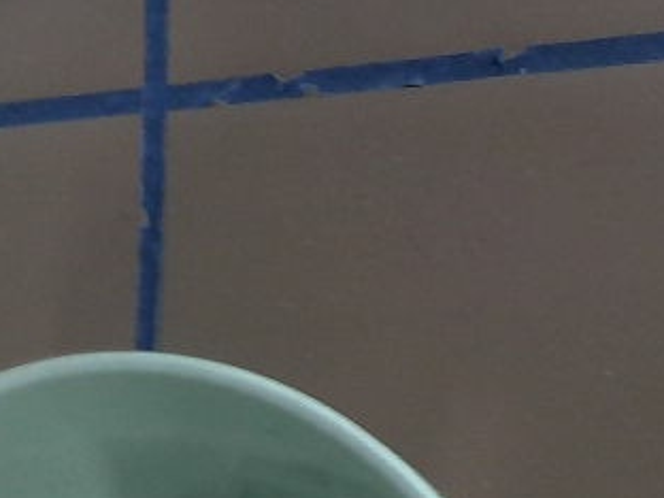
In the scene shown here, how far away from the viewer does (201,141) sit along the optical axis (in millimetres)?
358

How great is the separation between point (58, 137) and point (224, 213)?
0.074 metres

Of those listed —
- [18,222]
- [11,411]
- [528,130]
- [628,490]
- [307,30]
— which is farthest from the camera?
[18,222]

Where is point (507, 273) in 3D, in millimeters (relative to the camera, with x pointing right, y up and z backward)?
(56, -8, -313)

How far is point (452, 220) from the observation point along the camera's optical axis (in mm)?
322

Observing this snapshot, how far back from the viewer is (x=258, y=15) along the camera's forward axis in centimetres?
35.6

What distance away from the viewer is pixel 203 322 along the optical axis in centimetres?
34.8

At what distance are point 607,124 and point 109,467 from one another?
191 mm

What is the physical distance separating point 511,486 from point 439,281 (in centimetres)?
6.9

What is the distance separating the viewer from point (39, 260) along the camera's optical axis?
1.227 ft

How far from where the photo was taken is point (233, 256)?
34.8 centimetres

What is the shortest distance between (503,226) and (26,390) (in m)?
0.172

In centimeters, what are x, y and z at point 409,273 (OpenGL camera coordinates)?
(2.6, -0.8, -32.5)

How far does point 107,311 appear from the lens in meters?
0.362

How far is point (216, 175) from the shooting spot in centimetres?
35.4

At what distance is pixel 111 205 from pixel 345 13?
10.8cm

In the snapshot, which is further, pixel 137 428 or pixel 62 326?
pixel 62 326

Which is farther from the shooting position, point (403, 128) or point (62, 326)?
point (62, 326)

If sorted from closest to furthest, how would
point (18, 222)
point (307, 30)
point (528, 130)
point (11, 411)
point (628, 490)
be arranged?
point (11, 411) → point (628, 490) → point (528, 130) → point (307, 30) → point (18, 222)

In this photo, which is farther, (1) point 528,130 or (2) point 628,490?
(1) point 528,130

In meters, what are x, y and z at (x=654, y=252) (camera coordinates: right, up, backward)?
(0.100, -0.001, -0.298)

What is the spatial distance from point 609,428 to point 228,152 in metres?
0.161

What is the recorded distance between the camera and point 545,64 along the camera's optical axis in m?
0.318
